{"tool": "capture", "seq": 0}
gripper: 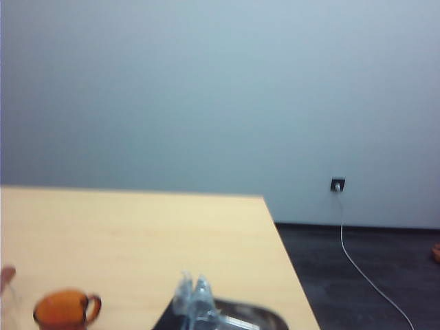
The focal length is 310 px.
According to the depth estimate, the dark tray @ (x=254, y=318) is 40 centimetres from the camera.
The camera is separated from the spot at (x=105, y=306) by 45 centimetres.
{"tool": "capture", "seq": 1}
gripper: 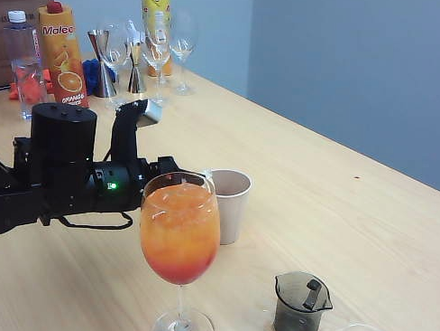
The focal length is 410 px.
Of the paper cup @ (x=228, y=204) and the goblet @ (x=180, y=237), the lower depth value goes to the goblet.
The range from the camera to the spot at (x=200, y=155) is 84 centimetres.
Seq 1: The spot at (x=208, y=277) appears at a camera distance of 55 centimetres.
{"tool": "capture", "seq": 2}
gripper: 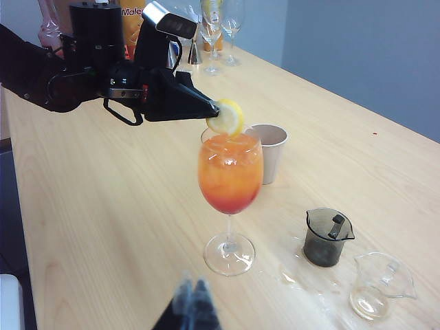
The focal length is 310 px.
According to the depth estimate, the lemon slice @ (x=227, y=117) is 35 centimetres from the camera.
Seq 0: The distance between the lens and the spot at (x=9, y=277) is 43 centimetres.
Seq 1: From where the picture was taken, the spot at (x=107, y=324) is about 48 centimetres away.
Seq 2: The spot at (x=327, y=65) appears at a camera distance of 204 centimetres.
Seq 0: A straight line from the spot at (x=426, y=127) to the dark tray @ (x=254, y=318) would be 200 centimetres long.
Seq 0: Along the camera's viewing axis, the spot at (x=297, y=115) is 186 centimetres out.
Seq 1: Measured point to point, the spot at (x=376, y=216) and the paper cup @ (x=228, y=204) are 27 centimetres apart.
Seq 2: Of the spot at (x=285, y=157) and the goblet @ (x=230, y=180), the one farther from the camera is the spot at (x=285, y=157).
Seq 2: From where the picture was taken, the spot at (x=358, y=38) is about 176 centimetres away.
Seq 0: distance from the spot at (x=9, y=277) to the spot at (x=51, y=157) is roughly 145 centimetres
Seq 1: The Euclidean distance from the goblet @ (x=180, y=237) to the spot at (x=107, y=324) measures 20 centimetres.
